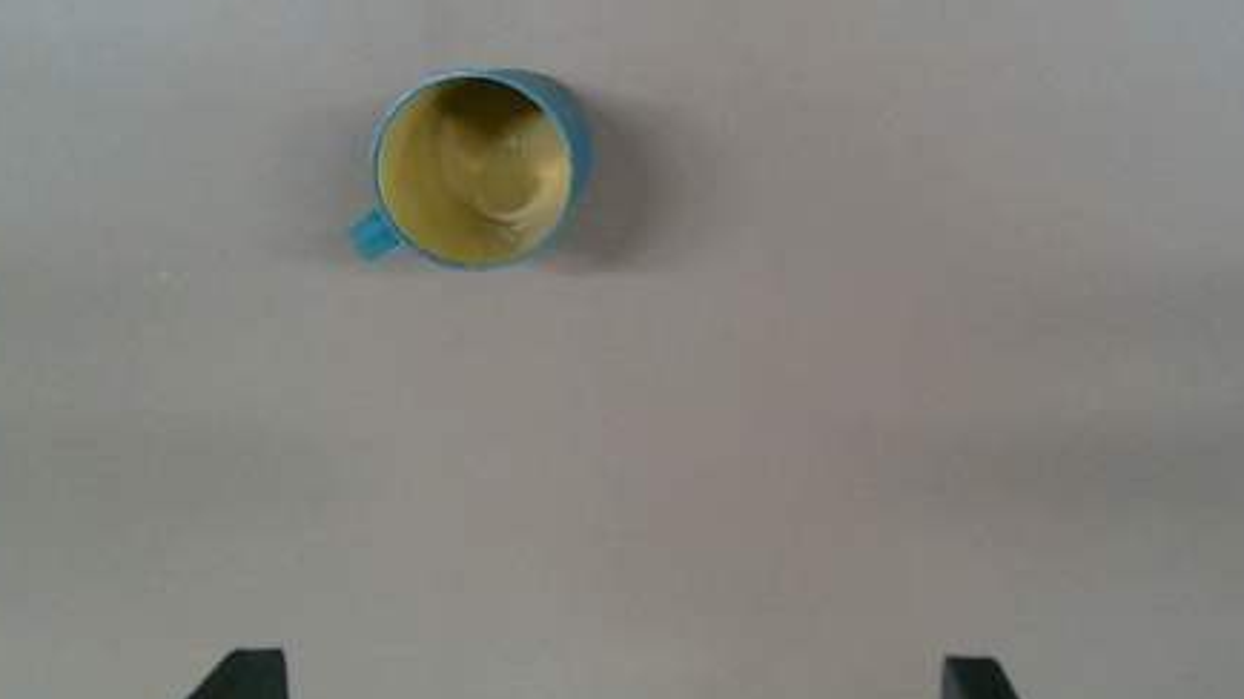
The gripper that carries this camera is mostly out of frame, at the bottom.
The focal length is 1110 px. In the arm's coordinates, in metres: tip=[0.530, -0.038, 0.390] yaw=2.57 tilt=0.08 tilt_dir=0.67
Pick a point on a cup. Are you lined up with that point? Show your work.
Cup: at (480, 158)
Going straight down, the gripper lands at: (691, 245)
Gap right in the image ≈ -0.101 m
Gap up in the image ≈ 0.044 m
Image right, in the arm's axes = (cos(yaw), sin(yaw)) = (cos(2.57), sin(2.57)) = (-0.841, 0.541)
Image up, in the arm's axes = (-sin(yaw), cos(yaw)) = (-0.541, -0.841)
Move = gap right × image right + gap up × image up = -0.101 × (-0.841, 0.541) + 0.044 × (-0.541, -0.841) = (0.061, -0.092) m
Target = tip + move = (0.530, -0.038) + (0.061, -0.092) = (0.591, -0.130) m
Length of the move = √(0.061² + (-0.092)²) = 0.110 m
Lined up (within 0.02 m)? 0.110 ≥ 0.02, so no
